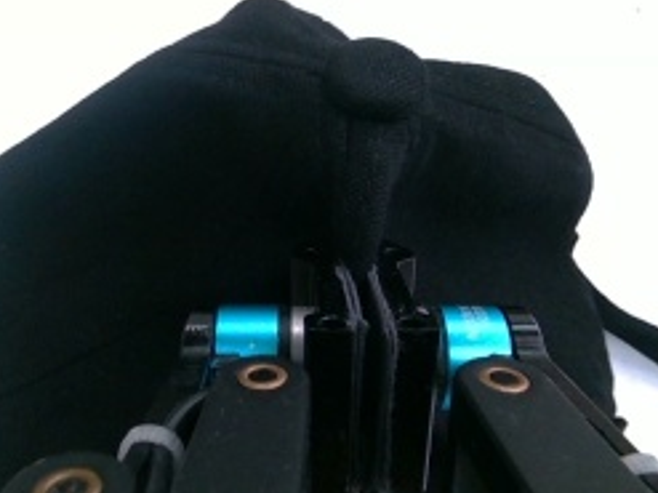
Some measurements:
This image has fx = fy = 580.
Input: Less than 2.3 inches between the lens and the soft black fabric cap at pixel 259,206?
A. Yes
B. No
Output: B. No
Input: Camera distance of point 408,433?
A. 6 inches
B. 4 inches
Output: B. 4 inches
Input: Depth-wise, point 478,363 or point 294,137: which comes first?
A. point 294,137
B. point 478,363
Output: B. point 478,363
Input: Which has the lower depth value, point 355,417 or point 400,227?
A. point 355,417
B. point 400,227
Output: A. point 355,417
Input: How far off is point 416,478 from whoever took this picture?
A. 4 inches
B. 3 inches
Output: A. 4 inches
Input: Given 30 inches, is point 606,65 nearer the camera than that?
A. No
B. Yes
Output: B. Yes
